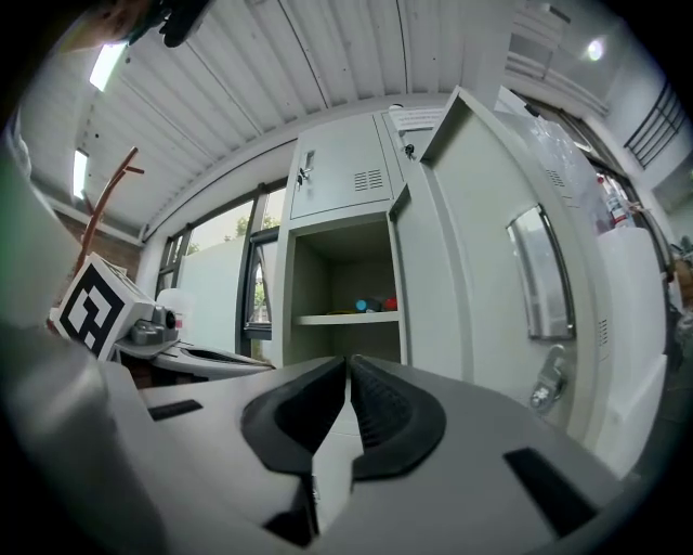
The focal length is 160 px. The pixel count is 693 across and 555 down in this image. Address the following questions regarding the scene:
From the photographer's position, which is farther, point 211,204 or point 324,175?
point 211,204

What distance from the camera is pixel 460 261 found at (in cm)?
15.7

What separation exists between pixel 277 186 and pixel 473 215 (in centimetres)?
190.6

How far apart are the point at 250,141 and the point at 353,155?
172.7cm

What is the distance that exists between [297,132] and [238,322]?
1718 mm

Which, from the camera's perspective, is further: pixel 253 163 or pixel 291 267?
pixel 253 163

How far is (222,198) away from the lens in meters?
1.658

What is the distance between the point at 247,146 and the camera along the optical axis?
4.124 feet

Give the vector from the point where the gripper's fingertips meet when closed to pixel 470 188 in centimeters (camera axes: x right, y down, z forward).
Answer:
(13.3, -14.4, 2.8)

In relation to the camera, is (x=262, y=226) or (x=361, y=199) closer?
(x=361, y=199)

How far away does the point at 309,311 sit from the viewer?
474 millimetres

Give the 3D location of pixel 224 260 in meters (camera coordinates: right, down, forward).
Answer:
(-1.346, -0.159, 1.520)

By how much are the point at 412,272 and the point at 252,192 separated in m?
2.087

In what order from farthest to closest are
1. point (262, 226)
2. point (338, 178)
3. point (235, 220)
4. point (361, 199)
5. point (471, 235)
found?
1. point (235, 220)
2. point (262, 226)
3. point (338, 178)
4. point (361, 199)
5. point (471, 235)

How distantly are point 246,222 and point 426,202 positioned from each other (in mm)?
1925

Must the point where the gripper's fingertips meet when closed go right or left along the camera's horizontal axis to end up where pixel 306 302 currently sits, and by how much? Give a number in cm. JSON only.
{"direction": "left", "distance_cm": 11.6}

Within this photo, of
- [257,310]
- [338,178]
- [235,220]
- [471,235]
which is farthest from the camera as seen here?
[235,220]

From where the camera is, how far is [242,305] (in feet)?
3.943

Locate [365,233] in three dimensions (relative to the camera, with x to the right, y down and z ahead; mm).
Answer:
(46, -116, 445)

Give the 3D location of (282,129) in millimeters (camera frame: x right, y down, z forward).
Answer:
(-627, -1367, 1168)

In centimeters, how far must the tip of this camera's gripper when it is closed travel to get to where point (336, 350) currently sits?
63.9

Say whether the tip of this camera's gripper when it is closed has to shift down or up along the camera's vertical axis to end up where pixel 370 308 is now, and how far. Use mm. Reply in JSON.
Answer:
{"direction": "down", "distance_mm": 45}

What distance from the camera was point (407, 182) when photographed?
0.786 ft

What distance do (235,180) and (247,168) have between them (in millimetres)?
240

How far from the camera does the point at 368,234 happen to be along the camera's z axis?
45.3cm

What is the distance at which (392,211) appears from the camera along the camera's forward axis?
31.6 centimetres

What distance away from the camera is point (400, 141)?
14.87 inches
